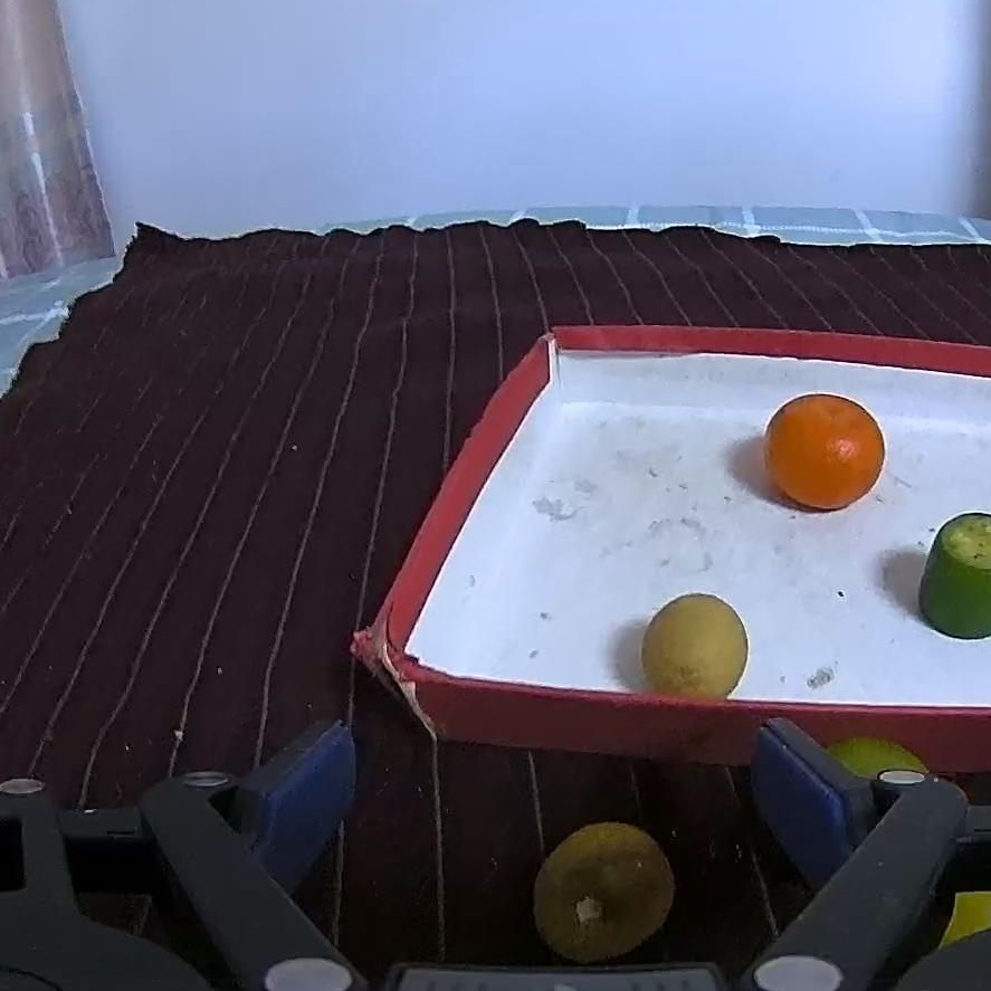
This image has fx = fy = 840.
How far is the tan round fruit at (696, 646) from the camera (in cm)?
21.2
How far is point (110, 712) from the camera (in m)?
0.227
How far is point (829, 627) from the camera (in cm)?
23.8
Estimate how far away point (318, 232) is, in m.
0.634
